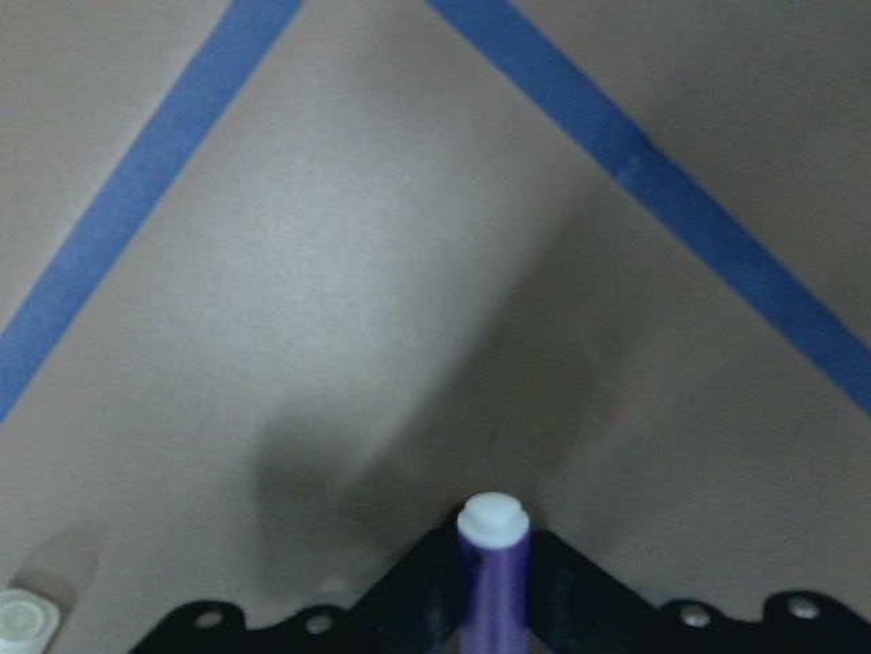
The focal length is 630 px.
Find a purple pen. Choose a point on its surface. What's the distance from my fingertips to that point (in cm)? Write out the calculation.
Where the fingertips would meet: pixel (488, 556), depth: about 16.0 cm
Purple pen: pixel (491, 521), depth: about 13.2 cm
Ahead = object depth - fingertip depth = 13.2 - 16.0 = -2.8 cm
Right of the fingertips: about -0.1 cm
Down from the fingertips: about -1.7 cm
Straight-line distance = sqrt(ahead^2 + right^2 + down^2) = sqrt((-2.8)^2 + (-0.1)^2 + (-1.7)^2) = 3.3 cm
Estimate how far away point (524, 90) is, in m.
0.119
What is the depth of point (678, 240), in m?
0.127
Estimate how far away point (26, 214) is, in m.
0.124
